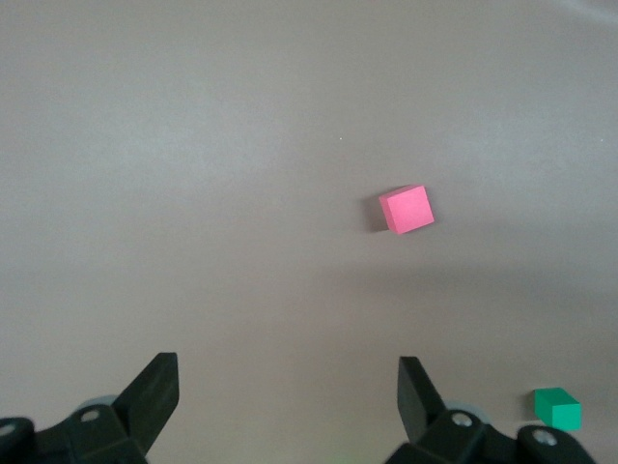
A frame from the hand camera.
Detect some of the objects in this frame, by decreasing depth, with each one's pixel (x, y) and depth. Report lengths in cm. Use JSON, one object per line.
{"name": "green cube", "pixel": [554, 407], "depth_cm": 63.2}
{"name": "pink cube", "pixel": [407, 209], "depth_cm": 56.8}

